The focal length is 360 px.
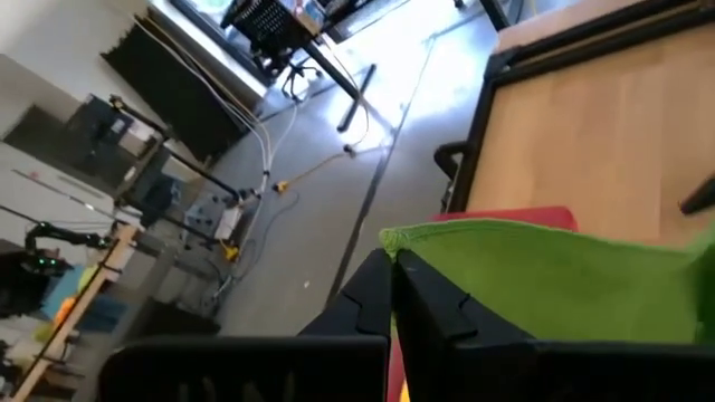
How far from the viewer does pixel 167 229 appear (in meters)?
3.55

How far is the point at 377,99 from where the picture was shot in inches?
114.52

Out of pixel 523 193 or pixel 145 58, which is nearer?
pixel 523 193

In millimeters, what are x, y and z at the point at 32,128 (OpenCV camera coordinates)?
(-3470, -800, 3784)

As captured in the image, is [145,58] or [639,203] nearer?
[639,203]

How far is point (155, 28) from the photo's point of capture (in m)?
4.05

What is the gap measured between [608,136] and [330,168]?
2.43 meters

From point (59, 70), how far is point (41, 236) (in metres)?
2.22

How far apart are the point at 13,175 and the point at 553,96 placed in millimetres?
4969

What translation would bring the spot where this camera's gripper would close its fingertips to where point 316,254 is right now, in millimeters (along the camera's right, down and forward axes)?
(-293, 299, 2216)

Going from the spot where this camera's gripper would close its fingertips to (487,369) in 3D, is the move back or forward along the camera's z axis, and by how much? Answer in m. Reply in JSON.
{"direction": "back", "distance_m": 0.063}

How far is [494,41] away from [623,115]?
6.895 feet

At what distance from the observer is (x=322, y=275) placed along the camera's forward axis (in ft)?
7.14

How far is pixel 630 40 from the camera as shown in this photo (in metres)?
0.52

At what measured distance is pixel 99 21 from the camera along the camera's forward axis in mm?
3899

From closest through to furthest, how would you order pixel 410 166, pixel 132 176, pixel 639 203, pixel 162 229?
pixel 639 203 → pixel 410 166 → pixel 132 176 → pixel 162 229

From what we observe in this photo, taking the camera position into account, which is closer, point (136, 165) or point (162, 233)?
point (136, 165)

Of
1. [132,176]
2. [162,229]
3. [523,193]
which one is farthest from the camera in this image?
[162,229]

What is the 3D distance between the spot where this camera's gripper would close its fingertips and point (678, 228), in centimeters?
40.9

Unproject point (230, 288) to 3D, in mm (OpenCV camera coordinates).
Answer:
(-1027, 665, 2846)

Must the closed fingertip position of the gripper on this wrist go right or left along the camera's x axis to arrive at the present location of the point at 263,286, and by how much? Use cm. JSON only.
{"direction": "left", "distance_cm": 70.0}

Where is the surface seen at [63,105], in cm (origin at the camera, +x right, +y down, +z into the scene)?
(-322.4, -107.2, 387.0)

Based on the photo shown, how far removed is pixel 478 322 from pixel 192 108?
484.5cm

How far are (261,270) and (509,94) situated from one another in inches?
93.37

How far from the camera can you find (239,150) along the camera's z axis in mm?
4688

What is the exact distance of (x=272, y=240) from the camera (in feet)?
9.28

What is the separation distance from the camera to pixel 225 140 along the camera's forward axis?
454.3cm
